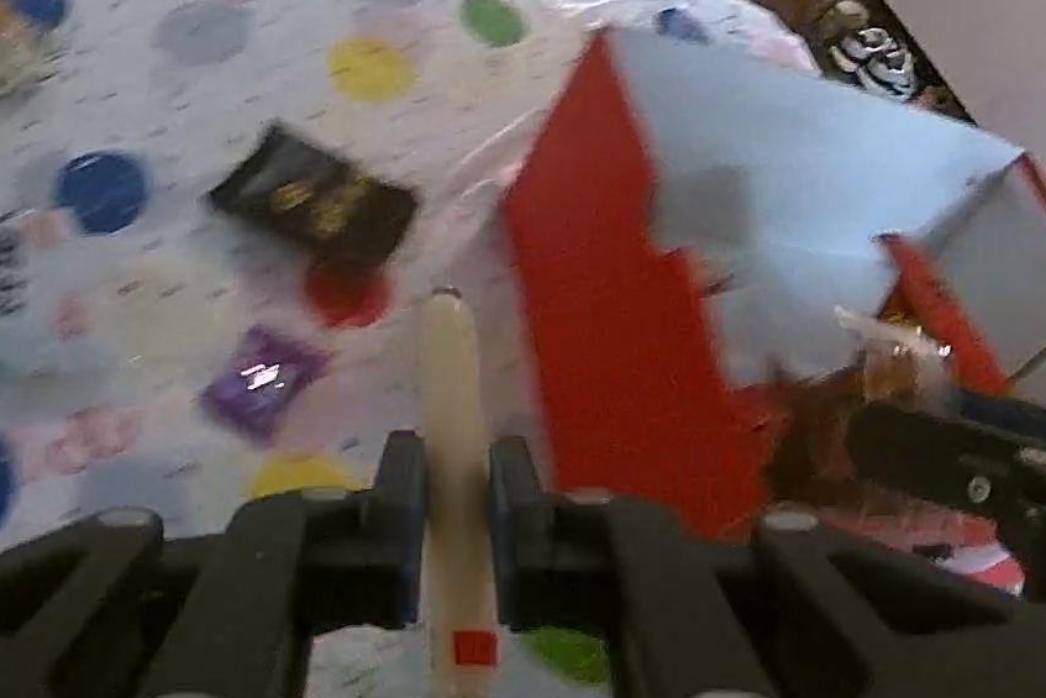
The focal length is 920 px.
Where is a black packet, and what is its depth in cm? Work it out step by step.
Location: (299, 192)
Edge pixels: (241, 162), (399, 244)
Span in pixels = √((399 - 241)² + (244 - 162)²) = 178 px
Real span ≈ 7.2 cm
Distance = focal length × real span / span in pixels = 920 × 7.2 / 178 = 37.2 cm
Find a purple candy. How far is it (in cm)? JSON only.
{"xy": [272, 370], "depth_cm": 32.6}
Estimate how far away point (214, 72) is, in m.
0.423
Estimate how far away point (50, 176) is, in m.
0.350
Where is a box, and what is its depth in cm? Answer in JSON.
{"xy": [698, 203], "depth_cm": 44.4}
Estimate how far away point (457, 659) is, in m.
0.124
